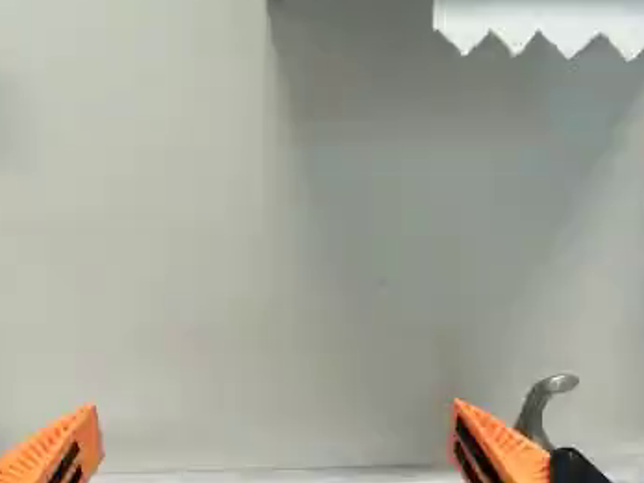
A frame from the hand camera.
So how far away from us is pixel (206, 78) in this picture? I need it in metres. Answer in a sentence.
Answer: From the viewpoint of this photo, pixel (206, 78) is 0.352 m away.
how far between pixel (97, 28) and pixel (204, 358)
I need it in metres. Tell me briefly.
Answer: Straight-line distance, pixel (97, 28) to pixel (204, 358): 0.280 m.
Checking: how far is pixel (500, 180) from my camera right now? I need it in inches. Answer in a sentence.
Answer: From the viewpoint of this photo, pixel (500, 180) is 15.8 in away.
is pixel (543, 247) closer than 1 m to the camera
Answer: yes
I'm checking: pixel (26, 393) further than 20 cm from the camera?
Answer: yes
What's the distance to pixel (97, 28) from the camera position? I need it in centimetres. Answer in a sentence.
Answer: From the viewpoint of this photo, pixel (97, 28) is 33.5 cm away.
